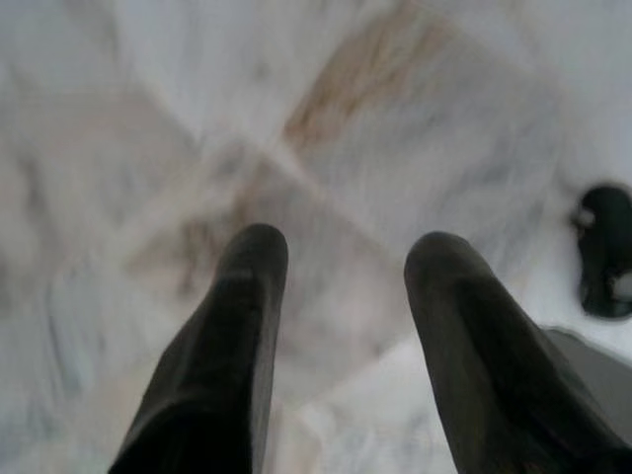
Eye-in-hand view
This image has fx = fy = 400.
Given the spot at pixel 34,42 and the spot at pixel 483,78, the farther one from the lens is the spot at pixel 34,42.
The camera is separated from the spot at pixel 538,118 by 56.7 cm.
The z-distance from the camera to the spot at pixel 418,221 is 60.6 cm.
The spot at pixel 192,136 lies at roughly 64.9 cm from the camera.
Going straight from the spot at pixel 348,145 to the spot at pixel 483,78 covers 21.3 cm.
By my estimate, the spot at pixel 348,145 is 61.1 cm from the camera.
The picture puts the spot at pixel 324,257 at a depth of 63.3 cm.
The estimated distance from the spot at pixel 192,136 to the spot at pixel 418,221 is 38.3 cm.
